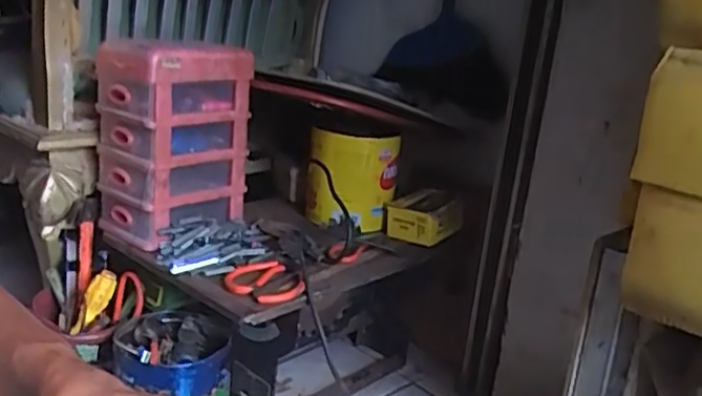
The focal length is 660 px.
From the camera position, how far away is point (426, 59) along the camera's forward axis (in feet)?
4.027

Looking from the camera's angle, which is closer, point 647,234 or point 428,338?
point 647,234

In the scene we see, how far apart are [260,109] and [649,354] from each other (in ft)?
2.265

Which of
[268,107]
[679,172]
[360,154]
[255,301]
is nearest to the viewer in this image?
[679,172]

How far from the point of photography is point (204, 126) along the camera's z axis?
0.906m

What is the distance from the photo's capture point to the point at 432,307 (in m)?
1.178

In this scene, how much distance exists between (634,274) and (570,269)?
255 millimetres

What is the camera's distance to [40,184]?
0.915 m

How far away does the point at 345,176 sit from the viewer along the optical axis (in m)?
1.029

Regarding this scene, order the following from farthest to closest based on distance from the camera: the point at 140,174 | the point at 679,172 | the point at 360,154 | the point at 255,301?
the point at 360,154, the point at 140,174, the point at 255,301, the point at 679,172

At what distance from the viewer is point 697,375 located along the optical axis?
791 millimetres

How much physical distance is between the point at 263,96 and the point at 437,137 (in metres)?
0.298

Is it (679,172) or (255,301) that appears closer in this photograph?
(679,172)

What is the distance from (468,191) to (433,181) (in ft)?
0.191

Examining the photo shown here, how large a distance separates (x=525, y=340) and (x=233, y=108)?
1.759 ft

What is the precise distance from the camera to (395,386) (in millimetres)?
1074

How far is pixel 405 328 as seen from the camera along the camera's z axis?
120.8 cm

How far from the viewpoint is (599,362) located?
0.744m

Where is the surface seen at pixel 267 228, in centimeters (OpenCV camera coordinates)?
(-12.5, 4.5, 98.9)

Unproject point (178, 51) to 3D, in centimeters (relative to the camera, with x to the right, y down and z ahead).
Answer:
(-21.6, -18.3, 83.3)

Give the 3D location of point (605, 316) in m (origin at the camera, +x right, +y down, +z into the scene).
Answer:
(0.283, 0.131, 0.734)

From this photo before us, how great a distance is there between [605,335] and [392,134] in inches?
16.86

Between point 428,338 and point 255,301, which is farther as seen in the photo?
point 428,338
